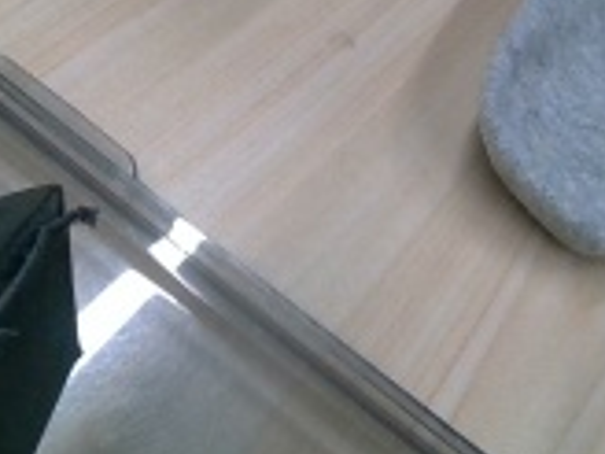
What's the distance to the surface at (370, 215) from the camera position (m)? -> It's about 0.170 meters away.
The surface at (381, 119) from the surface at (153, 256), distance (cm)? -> Looks like 6.4 centimeters.
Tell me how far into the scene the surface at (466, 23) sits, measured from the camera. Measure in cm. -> Its depth is about 20.9 centimeters.
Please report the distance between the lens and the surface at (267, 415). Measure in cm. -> About 14.2 centimeters.
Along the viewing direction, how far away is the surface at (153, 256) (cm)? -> Its depth is about 15.2 centimeters.
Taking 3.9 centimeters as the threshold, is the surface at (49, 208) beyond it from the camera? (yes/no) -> Yes
